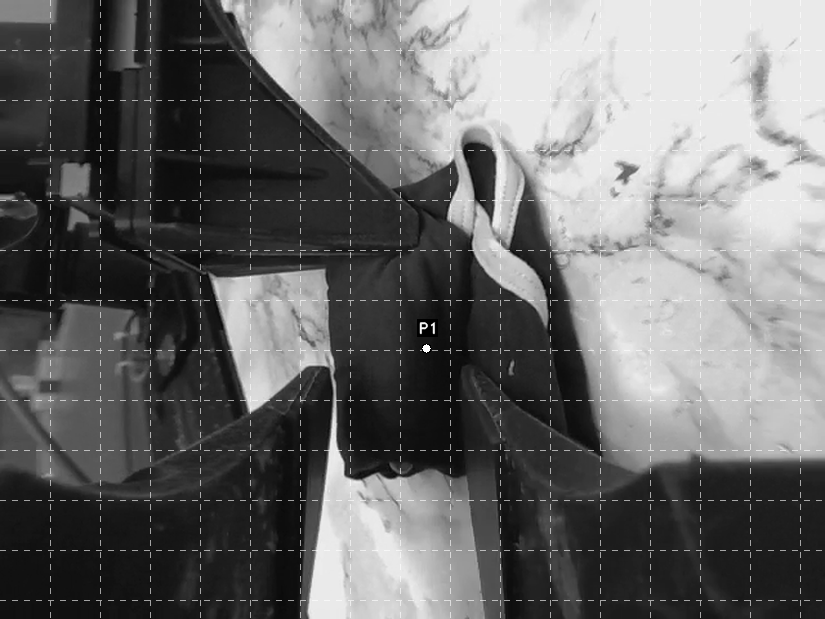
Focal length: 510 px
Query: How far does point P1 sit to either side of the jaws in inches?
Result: 0.3 in right
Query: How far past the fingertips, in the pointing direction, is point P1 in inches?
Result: 0.2 in
